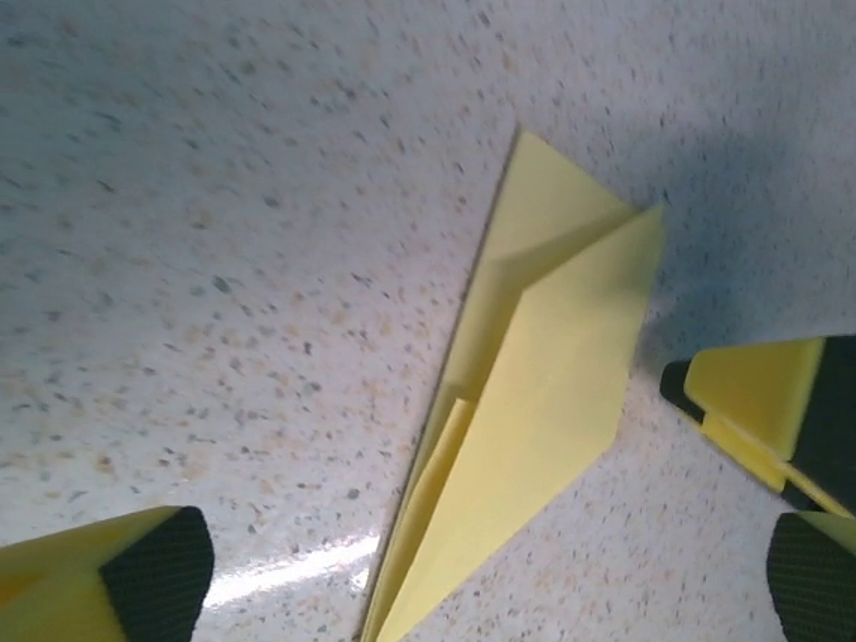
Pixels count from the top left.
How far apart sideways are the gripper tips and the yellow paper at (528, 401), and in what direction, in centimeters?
right by 1.5 centimeters
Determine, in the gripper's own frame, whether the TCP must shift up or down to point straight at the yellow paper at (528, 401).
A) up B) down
B
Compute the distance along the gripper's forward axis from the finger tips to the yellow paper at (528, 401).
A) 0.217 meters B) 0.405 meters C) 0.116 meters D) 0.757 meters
C
